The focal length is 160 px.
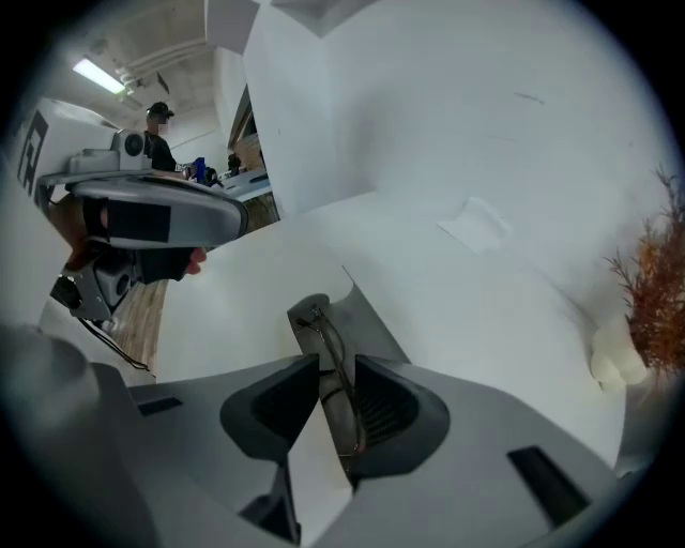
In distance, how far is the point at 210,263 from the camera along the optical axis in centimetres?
27.7

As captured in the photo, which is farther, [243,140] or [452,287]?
[243,140]

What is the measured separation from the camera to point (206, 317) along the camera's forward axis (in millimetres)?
192

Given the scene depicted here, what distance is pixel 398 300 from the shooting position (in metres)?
0.193

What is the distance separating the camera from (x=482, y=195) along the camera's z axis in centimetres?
23.5

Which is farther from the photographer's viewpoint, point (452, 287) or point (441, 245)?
point (441, 245)

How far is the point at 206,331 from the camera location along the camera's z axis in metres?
0.177

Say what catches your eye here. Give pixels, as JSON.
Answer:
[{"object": "glasses", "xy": [324, 338]}]

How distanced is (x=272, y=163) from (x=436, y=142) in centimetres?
64.9

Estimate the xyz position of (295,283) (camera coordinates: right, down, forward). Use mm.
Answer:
(-66, 12, 227)

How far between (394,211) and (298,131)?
1.416ft

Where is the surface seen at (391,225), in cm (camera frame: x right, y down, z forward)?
(10.2, -10.1, 31.7)

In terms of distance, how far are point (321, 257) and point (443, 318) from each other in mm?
196

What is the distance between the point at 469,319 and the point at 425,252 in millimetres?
129

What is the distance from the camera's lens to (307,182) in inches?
22.37

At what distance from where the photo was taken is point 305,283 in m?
0.225

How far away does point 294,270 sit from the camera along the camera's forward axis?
0.246 meters

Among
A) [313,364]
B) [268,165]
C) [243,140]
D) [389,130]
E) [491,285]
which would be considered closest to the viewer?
[313,364]
